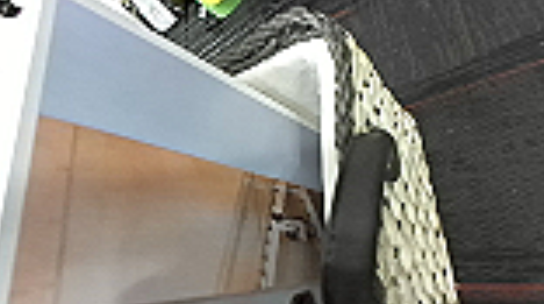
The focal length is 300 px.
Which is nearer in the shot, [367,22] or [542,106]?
[542,106]

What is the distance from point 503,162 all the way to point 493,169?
18 mm

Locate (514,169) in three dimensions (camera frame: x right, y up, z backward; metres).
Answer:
(0.374, -0.027, -0.468)

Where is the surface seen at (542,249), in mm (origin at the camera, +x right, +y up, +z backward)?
(383, -139, -426)

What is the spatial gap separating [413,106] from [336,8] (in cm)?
34.1

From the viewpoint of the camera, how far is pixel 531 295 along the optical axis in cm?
42.1

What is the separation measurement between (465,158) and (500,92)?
0.120 meters

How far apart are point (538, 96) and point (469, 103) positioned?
0.091m

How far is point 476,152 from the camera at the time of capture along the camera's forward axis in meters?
0.507

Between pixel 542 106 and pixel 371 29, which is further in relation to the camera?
pixel 371 29

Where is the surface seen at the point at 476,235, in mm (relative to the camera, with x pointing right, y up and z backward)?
(325, -134, -481)

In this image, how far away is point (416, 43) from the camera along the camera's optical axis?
61.1cm

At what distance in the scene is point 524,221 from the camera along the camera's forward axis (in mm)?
445

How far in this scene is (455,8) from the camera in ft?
1.873

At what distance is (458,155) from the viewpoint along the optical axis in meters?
0.524

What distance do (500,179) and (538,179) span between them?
0.046 metres

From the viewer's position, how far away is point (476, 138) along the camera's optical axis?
1.676 ft

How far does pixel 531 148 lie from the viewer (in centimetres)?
45.9

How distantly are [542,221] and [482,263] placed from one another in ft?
0.330

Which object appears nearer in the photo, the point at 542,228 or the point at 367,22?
the point at 542,228

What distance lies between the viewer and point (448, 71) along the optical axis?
561 mm
